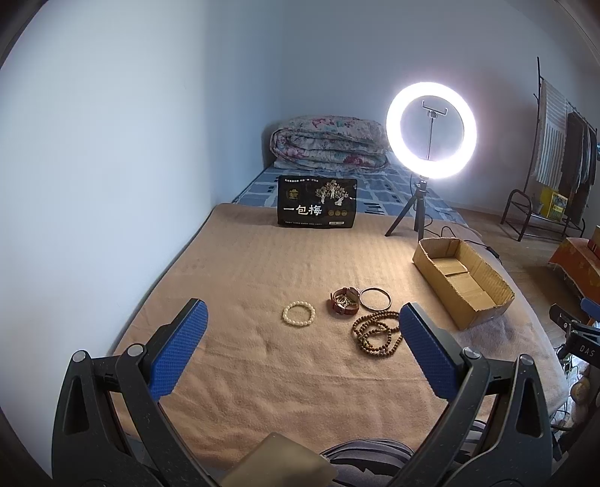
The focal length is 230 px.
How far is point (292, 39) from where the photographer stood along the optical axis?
1.27 m

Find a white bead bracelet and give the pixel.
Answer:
[299,314]

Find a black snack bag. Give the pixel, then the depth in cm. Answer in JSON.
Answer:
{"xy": [317, 202], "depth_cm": 67.2}

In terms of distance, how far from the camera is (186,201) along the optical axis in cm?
58.6

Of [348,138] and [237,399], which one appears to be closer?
[237,399]

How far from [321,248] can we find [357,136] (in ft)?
2.85

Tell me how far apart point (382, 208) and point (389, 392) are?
2.377 feet

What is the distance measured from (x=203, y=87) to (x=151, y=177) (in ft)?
1.12

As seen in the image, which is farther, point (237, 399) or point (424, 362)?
point (237, 399)

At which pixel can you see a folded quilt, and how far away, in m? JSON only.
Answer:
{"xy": [330, 144], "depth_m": 1.248}

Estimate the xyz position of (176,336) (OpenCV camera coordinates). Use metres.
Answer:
(-0.051, 0.041, 0.078)

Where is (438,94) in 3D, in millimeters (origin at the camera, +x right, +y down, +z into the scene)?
(345, -357, 425)

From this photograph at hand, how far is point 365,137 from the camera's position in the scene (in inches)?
46.39

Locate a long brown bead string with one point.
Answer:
[376, 333]

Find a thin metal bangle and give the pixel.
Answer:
(375, 298)

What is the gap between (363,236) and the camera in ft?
2.19

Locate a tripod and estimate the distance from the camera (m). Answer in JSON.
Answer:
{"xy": [430, 129], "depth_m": 0.481}

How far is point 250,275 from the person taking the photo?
502mm

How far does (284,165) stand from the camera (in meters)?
1.31

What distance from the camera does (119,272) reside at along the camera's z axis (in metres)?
0.35

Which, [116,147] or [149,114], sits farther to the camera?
[149,114]

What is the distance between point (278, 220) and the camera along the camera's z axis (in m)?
0.69

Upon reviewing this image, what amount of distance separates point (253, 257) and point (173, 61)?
21.68 inches
